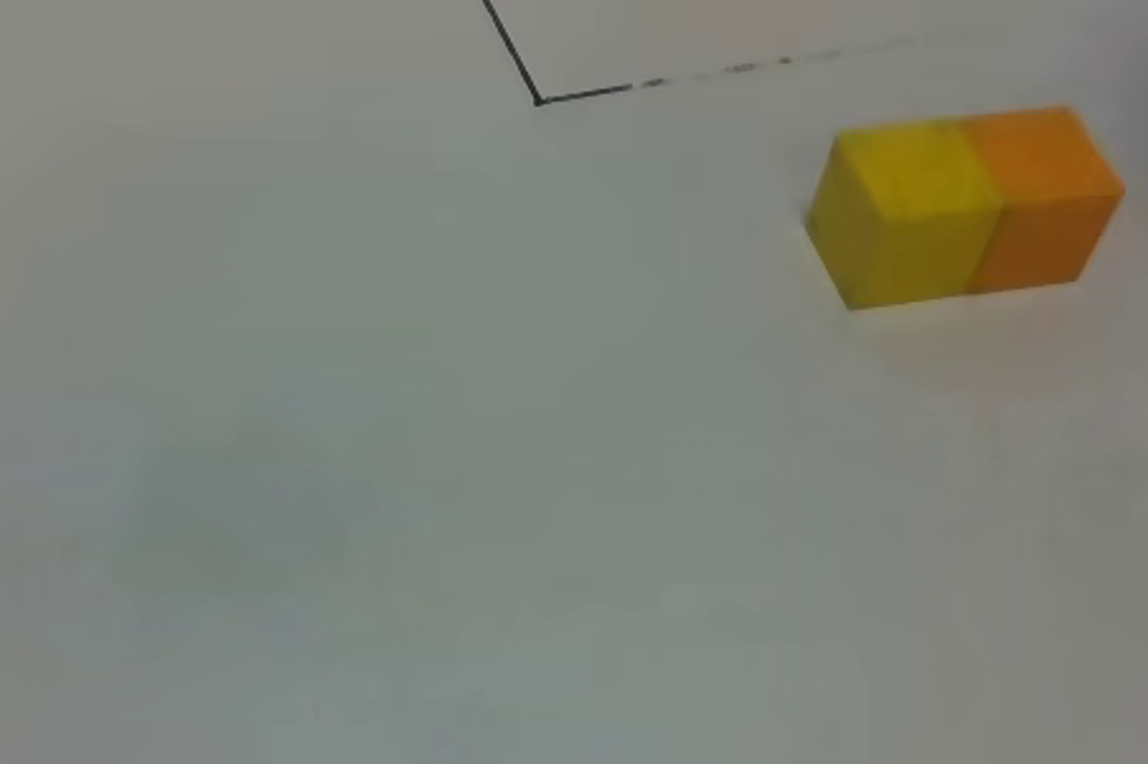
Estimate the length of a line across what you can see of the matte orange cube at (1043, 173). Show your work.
Actual size ≈ 5.2 cm
Edge pixels: (1041, 110), (1049, 283)
Size in the image = √((1049 - 1041)² + (283 - 110)²) = 173 px
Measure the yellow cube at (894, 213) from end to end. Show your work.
Actual size ≈ 6.1 cm
Edge pixels: (808, 226), (1002, 199)
Size in the image = √((1002 - 808)² + (226 - 199)²) = 196 px
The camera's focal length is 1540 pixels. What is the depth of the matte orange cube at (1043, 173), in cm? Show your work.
Depth = focal length · actual size / size in the image = 1540 · 5.2 / 173 = 46.3 cm
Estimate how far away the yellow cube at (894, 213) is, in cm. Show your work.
Depth = focal length · actual size / size in the image = 1540 · 6.1 / 196 = 47.9 cm
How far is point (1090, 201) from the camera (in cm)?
45.4
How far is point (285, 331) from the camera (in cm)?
46.1
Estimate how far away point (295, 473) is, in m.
0.427
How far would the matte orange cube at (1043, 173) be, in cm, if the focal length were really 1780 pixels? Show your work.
Depth = focal length · actual size / size in the image = 1780 · 5.2 / 173 = 53.5 cm
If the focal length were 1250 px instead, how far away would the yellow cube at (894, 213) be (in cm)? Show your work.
Depth = focal length · actual size / size in the image = 1250 · 6.1 / 196 = 38.9 cm
